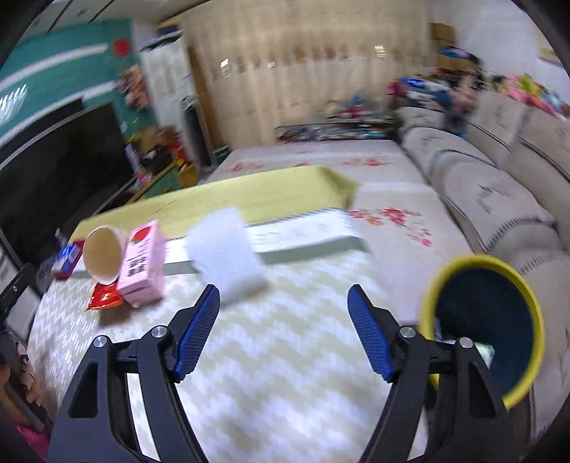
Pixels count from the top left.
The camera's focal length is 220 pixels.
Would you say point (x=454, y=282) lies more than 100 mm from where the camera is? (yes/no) yes
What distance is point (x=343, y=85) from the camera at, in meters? 2.050 m
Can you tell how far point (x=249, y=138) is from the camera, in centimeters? 259.8 cm
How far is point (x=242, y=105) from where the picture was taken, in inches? 92.0 in
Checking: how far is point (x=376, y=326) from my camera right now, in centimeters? 7.6 cm
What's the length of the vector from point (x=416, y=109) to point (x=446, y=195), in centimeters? 102.3 cm
